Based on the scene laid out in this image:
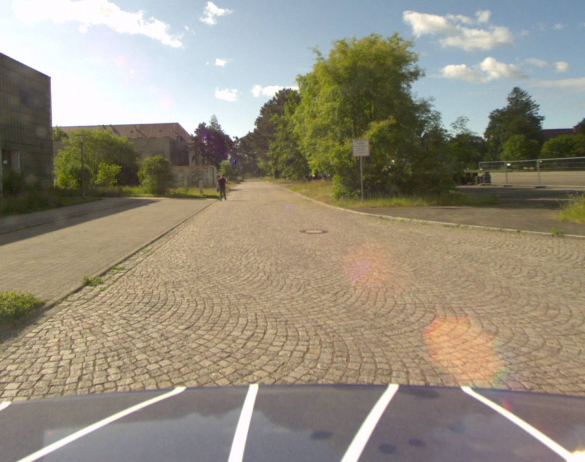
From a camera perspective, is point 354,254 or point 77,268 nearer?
point 77,268

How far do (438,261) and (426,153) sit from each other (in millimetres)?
14512

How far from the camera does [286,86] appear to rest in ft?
237

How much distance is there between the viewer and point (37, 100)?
30.2 meters

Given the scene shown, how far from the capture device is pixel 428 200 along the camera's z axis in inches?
731

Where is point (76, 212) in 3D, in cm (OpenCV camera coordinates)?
(-996, -84, 1815)

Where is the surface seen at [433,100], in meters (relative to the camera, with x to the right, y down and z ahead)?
(6.59, -6.20, 19.63)

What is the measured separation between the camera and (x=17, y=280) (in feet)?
21.6

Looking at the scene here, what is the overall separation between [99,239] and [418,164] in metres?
14.5

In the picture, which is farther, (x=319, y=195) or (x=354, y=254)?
(x=319, y=195)

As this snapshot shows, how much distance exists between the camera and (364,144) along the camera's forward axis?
18.2 m

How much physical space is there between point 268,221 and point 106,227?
18.1ft

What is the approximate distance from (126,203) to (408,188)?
15.5 metres

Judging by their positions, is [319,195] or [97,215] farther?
[319,195]

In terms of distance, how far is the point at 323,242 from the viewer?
10.4 meters

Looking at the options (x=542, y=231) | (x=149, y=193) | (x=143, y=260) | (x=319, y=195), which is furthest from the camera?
(x=149, y=193)

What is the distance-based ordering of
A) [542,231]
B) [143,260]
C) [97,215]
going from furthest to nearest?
[97,215] > [542,231] > [143,260]

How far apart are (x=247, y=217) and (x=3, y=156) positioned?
73.6 feet

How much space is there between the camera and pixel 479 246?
32.0 feet

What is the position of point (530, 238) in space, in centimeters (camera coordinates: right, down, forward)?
(555, 12, 1048)

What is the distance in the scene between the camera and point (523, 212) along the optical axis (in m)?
15.7

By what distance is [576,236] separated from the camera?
10330mm

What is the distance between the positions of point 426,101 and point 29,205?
62.7ft
